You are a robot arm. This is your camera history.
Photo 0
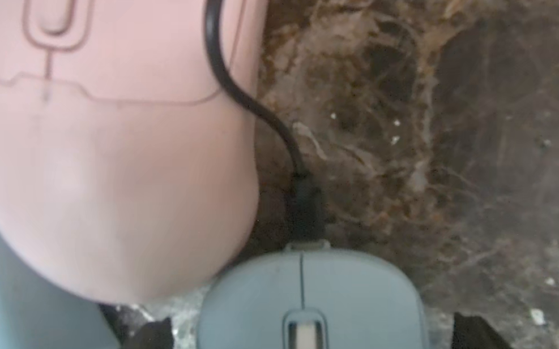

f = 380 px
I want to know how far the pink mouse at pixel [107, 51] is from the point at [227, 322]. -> The real-world distance between the pink mouse at pixel [107, 51] and the point at [227, 322] is approximately 62 mm.
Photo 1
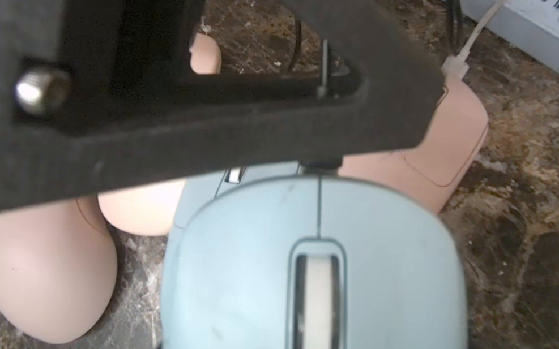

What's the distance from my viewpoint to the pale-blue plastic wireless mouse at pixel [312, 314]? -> The range from the camera to the pale-blue plastic wireless mouse at pixel [312, 314] is 71 mm.
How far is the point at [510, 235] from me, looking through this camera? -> The depth of the point at [510, 235] is 172 mm.
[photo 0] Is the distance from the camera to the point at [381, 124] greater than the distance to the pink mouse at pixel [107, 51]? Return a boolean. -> true
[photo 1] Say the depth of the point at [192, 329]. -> The point at [192, 329] lies at roughly 75 mm from the camera.
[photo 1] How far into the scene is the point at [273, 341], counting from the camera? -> The estimated depth of the point at [273, 341] from the camera is 71 mm.
